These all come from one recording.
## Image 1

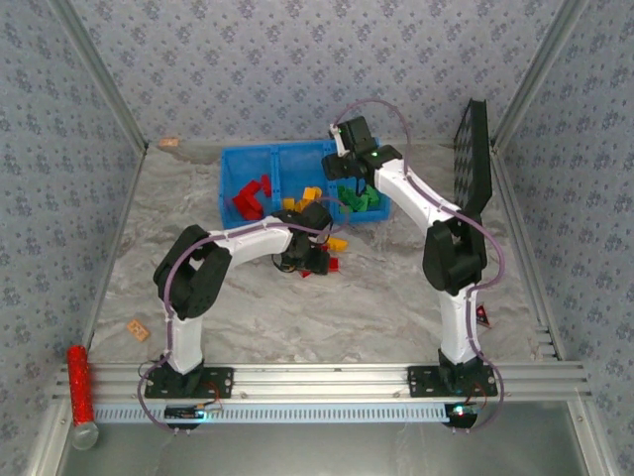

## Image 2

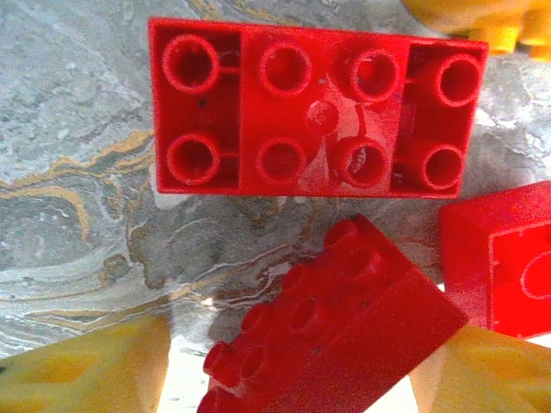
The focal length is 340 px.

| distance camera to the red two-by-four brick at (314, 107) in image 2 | 6.3 centimeters |
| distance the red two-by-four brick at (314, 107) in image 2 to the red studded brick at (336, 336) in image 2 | 4.3 centimeters |
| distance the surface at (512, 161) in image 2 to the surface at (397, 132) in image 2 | 4.8 centimeters |
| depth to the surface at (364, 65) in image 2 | 6.3 centimeters |
